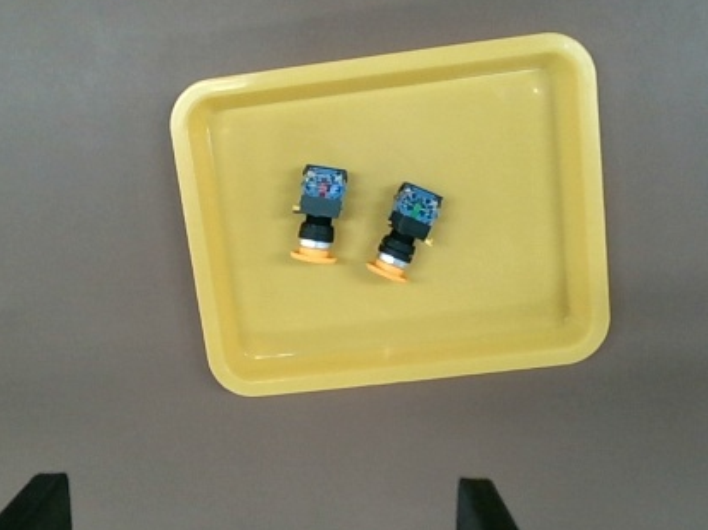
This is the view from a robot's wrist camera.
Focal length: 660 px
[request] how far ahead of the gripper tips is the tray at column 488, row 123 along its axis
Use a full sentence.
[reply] Projected onto the approach axis, the distance from the fingertips to the tray at column 488, row 123 comes to 15.5 inches.
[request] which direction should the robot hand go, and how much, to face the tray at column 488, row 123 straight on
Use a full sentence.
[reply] For the TCP to aim directly at the tray at column 488, row 123, the required in-plane correction is 6.1 inches to the right and 4.8 inches up.
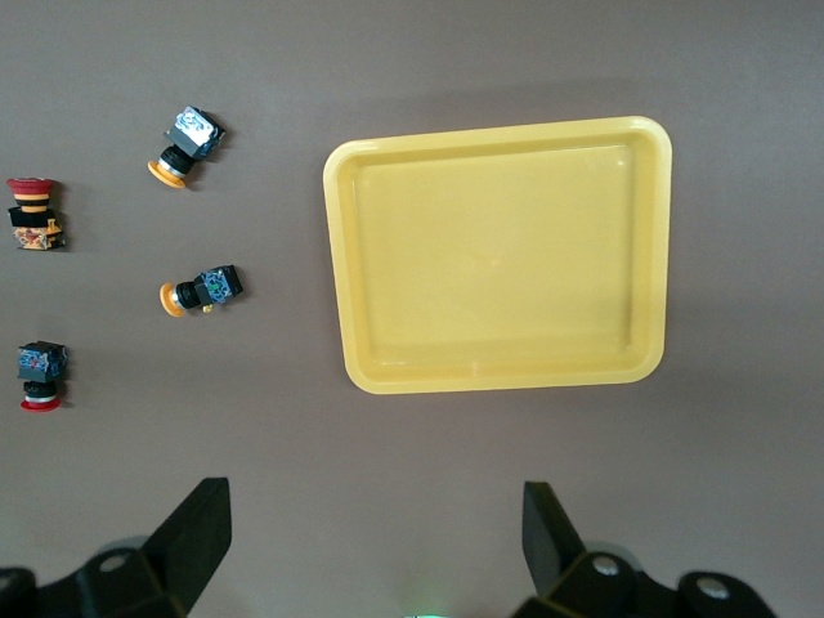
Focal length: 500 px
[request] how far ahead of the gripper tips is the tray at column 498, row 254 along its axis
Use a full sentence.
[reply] Projected onto the approach axis, the distance from the fingertips to the tray at column 498, row 254 comes to 14.7 inches.
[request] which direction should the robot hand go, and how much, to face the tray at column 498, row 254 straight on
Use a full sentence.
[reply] For the TCP to aim directly at the tray at column 498, row 254, the required in-plane correction is 4.0 inches to the right and 3.0 inches up.
